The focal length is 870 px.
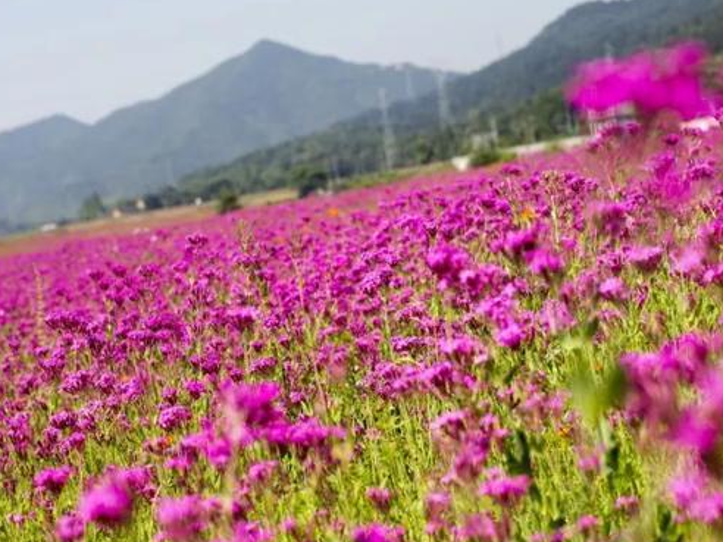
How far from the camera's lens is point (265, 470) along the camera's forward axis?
388 centimetres

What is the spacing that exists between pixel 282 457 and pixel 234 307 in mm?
2169

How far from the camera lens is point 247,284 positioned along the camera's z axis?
7.74 metres

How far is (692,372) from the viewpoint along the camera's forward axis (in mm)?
2759

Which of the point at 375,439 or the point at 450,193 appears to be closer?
the point at 375,439

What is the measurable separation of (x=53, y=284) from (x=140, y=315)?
931cm

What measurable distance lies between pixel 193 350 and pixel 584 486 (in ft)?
16.4

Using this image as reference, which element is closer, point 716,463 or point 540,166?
point 716,463

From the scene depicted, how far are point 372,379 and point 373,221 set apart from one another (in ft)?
24.3

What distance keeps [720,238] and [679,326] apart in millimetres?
588

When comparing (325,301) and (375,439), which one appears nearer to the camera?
(375,439)

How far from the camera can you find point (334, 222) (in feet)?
49.8

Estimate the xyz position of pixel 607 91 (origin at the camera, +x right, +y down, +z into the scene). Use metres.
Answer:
(0.74, -0.54, 2.54)

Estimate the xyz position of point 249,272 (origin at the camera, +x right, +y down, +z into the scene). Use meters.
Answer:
(-1.01, 0.01, 7.93)

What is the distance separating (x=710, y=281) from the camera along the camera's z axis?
4293 millimetres

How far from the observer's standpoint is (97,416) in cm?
649

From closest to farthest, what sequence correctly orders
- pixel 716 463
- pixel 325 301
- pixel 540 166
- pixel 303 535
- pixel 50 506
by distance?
pixel 716 463, pixel 303 535, pixel 50 506, pixel 325 301, pixel 540 166

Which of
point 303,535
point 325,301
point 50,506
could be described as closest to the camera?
point 303,535

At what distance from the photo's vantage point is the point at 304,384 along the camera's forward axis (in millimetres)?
6794

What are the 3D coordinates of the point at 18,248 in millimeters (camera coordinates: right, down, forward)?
(-21966, -1422, 57160)

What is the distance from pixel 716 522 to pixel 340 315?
4.75m

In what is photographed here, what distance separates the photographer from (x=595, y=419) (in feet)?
7.99

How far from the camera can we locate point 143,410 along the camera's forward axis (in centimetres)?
726
